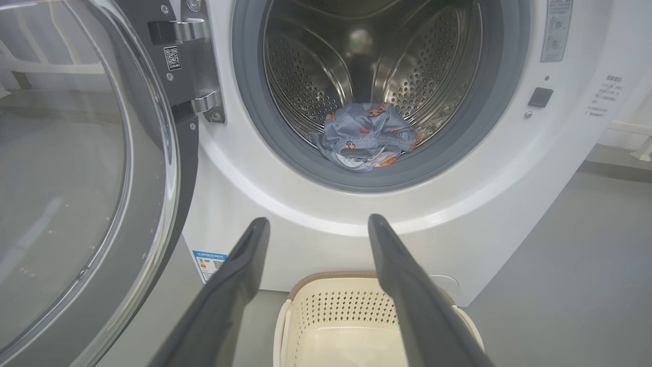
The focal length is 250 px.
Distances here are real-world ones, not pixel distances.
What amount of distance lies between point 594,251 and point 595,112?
2.253ft

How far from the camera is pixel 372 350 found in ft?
1.494

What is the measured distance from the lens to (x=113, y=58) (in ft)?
0.550

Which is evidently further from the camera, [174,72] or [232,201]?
[232,201]

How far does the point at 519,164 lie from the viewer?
0.322m

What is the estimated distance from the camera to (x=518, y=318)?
508 mm

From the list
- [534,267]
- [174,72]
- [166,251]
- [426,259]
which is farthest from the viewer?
[534,267]

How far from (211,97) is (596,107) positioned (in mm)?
441

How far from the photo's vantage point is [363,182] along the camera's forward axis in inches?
14.44

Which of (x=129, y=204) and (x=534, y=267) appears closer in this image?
(x=129, y=204)

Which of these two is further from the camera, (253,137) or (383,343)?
(383,343)

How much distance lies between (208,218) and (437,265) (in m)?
0.395

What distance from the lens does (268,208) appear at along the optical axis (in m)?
0.375

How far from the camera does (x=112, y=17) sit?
0.511 ft

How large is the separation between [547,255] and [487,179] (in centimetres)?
54.1

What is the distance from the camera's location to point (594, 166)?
105.4 centimetres

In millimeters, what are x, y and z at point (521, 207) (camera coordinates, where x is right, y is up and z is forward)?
(282, -43, 352)

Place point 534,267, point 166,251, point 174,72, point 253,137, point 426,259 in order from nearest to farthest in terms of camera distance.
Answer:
point 166,251 < point 174,72 < point 253,137 < point 426,259 < point 534,267

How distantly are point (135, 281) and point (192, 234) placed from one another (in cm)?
27.2

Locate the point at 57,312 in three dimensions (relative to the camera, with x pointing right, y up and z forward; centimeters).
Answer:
(-19.8, -9.9, 16.9)

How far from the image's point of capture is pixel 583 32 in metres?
0.238

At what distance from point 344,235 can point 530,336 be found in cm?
45.1

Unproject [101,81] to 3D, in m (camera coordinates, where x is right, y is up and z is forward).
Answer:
(-0.159, 0.068, 0.168)
